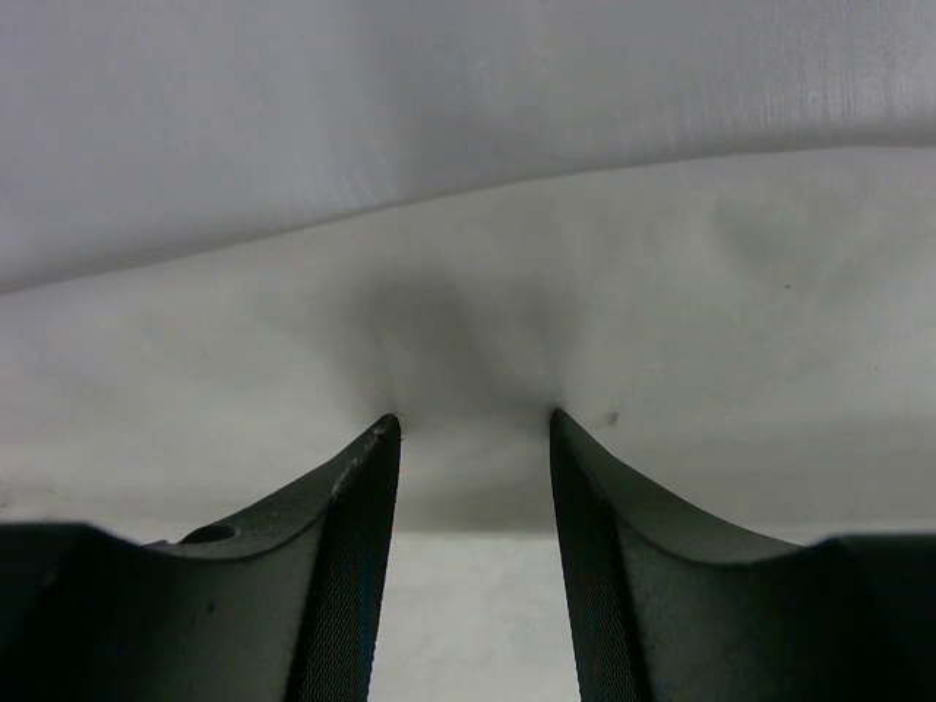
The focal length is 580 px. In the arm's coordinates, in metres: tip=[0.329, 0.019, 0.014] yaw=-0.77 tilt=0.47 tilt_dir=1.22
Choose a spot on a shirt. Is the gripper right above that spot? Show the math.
Shirt: at (658, 322)
Where the gripper would land: (475, 411)
Error right in the image ≈ 0.044 m
Error up in the image ≈ 0.030 m
Image right, in the arm's axes = (cos(yaw), sin(yaw)) = (cos(-0.77), sin(-0.77)) = (0.718, -0.696)
Image up, in the arm's axes = (-sin(yaw), cos(yaw)) = (0.696, 0.718)
Move = error right * image right + error up * image up = 0.044 * (0.718, -0.696) + 0.030 * (0.696, 0.718) = (0.052, -0.009) m
New position = tip + move = (0.329, 0.019) + (0.052, -0.009) = (0.381, 0.010) m
Length of the move = sqrt(0.052^2 + (-0.009)^2) = 0.053 m
Lined up (within 0.02 m)? 0.053 >= 0.02, so no
